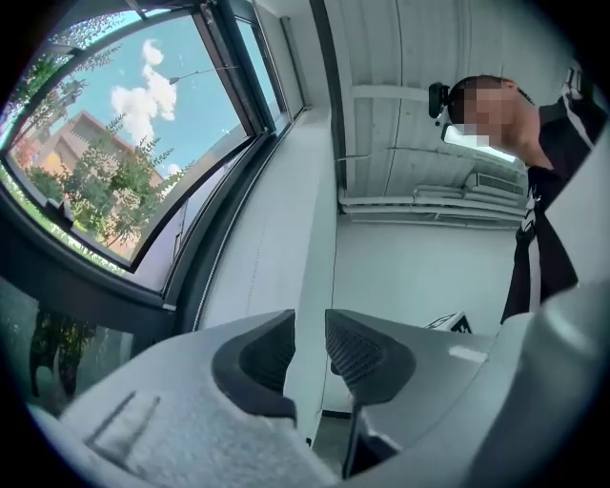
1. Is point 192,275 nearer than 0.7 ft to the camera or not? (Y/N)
N
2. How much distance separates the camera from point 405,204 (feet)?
5.2 ft
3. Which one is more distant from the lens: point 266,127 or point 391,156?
point 391,156
